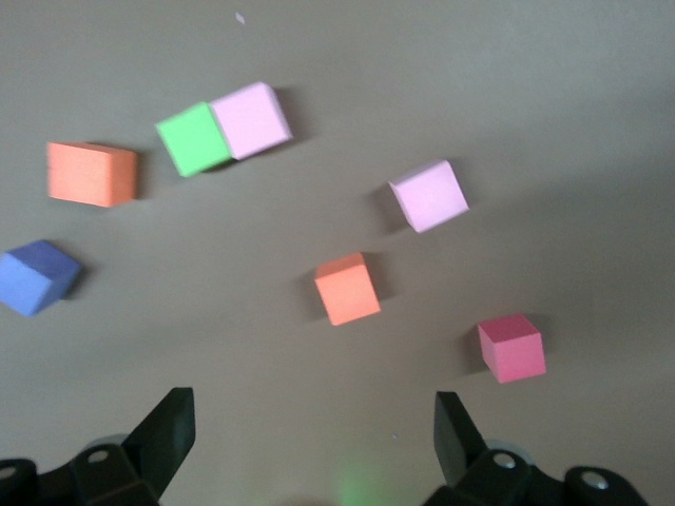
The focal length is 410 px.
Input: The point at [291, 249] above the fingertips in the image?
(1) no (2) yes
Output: (2) yes
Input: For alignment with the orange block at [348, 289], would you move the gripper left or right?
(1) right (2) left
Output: (1) right
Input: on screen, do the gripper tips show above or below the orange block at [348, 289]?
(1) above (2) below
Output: (2) below
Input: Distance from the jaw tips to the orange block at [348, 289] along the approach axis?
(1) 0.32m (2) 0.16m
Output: (1) 0.32m
